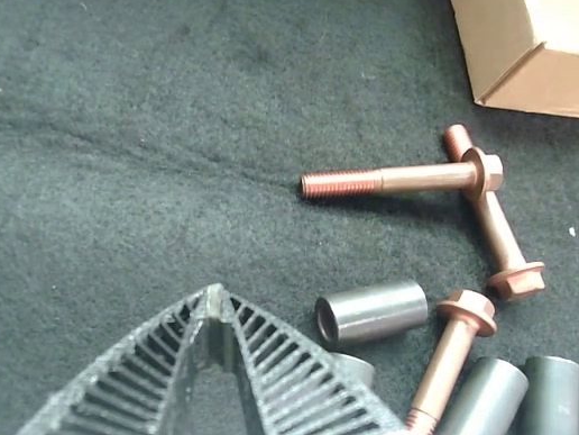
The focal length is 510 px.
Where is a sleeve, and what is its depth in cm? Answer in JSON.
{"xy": [371, 310], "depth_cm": 16.4}
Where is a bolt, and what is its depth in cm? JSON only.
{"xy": [451, 350], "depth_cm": 17.1}
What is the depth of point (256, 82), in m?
0.20
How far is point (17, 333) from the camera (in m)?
0.15
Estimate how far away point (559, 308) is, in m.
0.20
